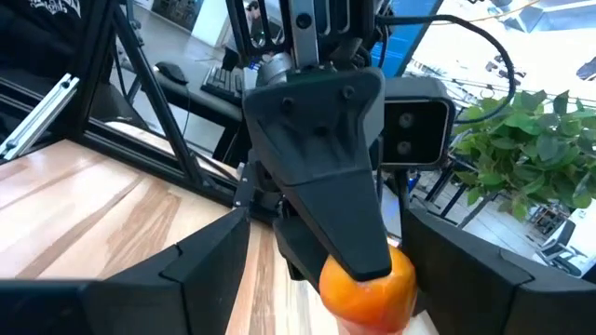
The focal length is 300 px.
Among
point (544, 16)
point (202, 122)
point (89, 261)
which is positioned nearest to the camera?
point (89, 261)

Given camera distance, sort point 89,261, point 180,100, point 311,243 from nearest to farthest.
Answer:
point 311,243 → point 89,261 → point 180,100

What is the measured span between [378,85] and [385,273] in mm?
74

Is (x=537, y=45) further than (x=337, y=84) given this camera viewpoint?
Yes

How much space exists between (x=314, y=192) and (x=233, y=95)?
3.091 ft

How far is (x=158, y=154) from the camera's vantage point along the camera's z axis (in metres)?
0.57

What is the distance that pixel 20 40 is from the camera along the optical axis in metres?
0.90

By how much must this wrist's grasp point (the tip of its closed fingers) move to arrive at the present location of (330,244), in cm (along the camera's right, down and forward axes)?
(-0.1, 0.5, -1.6)

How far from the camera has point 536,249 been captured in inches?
199.16

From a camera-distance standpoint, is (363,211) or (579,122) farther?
(579,122)

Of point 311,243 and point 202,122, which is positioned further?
point 202,122

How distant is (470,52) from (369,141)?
15.665 ft

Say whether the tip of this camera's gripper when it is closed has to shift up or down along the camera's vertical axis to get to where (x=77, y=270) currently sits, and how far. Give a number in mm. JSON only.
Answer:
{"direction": "down", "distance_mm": 88}

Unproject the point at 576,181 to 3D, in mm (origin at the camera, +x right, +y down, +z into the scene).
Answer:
(362, 16, 390)

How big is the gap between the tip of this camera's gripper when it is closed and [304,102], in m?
0.05

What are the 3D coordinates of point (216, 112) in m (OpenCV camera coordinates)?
(-0.248, -0.173, 0.916)

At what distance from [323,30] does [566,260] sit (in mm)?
6276

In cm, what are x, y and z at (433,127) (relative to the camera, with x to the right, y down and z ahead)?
(7.8, -2.4, 17.4)

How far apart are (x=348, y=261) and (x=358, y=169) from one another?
3.4cm

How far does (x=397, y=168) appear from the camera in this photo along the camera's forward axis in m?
0.19

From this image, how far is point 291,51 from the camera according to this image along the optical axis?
134 mm

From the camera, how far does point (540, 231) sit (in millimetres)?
5449

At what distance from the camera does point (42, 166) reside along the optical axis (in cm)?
42.3

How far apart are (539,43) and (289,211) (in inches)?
172.24

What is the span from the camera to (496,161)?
440mm

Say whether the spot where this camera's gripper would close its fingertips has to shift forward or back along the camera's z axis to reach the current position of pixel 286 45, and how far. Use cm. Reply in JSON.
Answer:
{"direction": "forward", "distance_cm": 2.5}

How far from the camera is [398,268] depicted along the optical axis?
89mm
